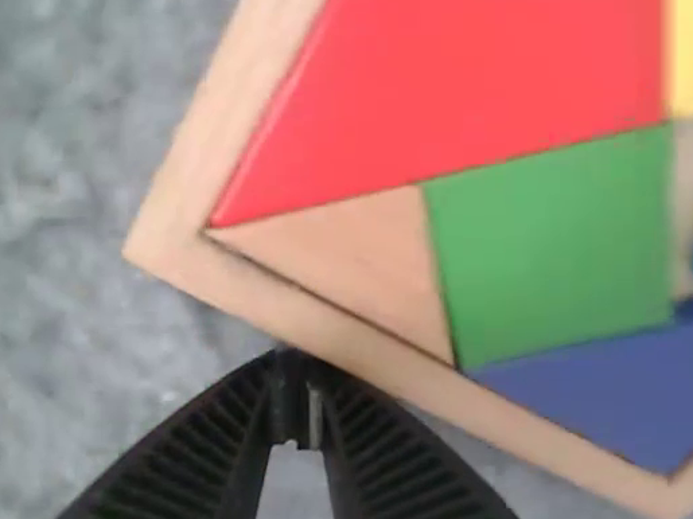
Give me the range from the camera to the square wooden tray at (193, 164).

Approximately 107 millimeters.

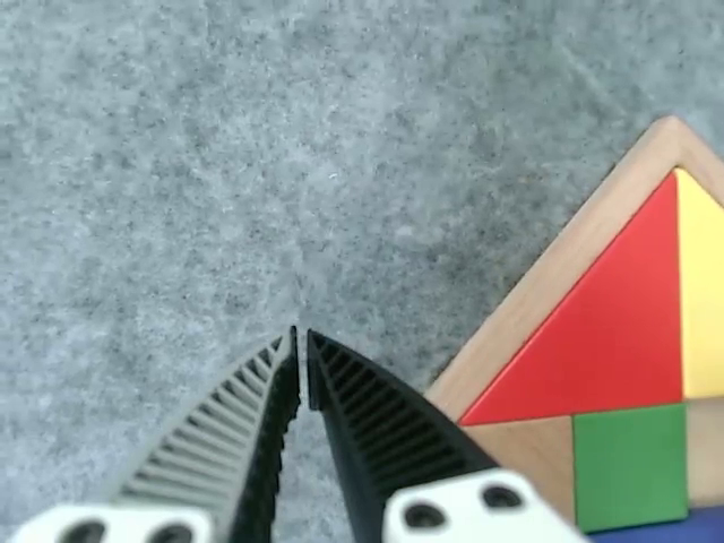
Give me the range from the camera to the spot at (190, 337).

Approximately 148 millimeters.

